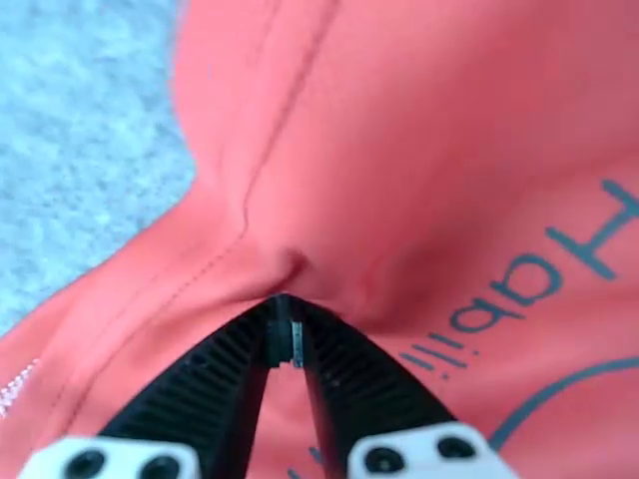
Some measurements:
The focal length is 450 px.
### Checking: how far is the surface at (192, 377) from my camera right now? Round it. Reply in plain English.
The distance between the lens and the surface at (192, 377) is 10 cm.

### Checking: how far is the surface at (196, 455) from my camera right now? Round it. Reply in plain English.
The distance between the lens and the surface at (196, 455) is 7 cm.

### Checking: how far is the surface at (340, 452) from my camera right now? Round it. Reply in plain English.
The distance between the lens and the surface at (340, 452) is 8 cm.

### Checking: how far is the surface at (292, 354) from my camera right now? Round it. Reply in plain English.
The distance between the lens and the surface at (292, 354) is 12 cm.

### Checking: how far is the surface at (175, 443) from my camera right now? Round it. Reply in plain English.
The distance between the lens and the surface at (175, 443) is 8 cm.

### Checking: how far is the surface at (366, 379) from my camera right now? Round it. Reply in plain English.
The distance between the lens and the surface at (366, 379) is 9 cm.

